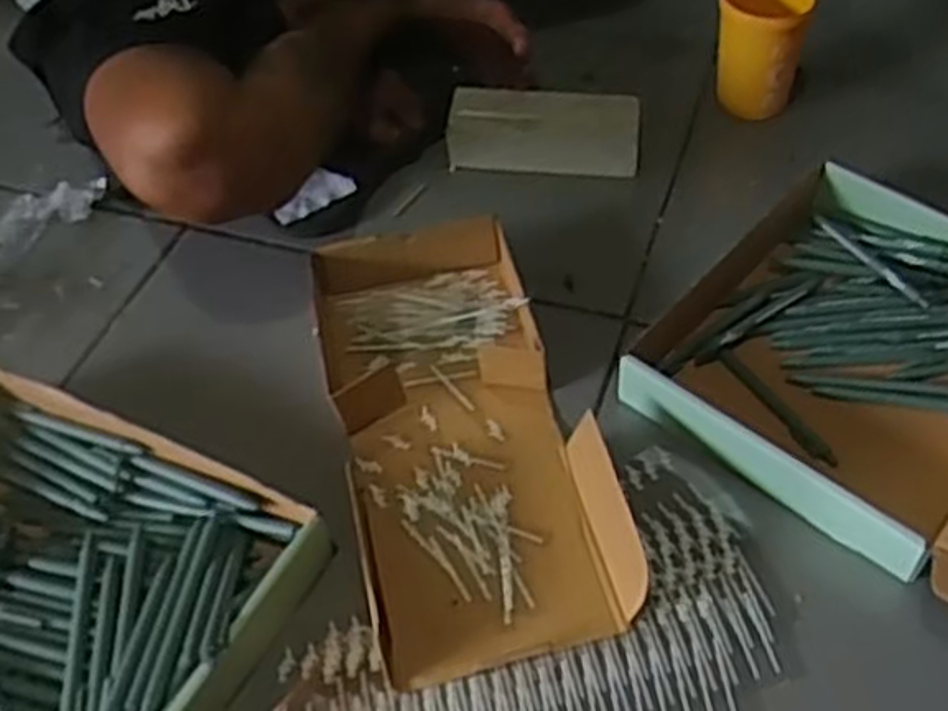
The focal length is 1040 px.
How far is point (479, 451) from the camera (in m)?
0.743
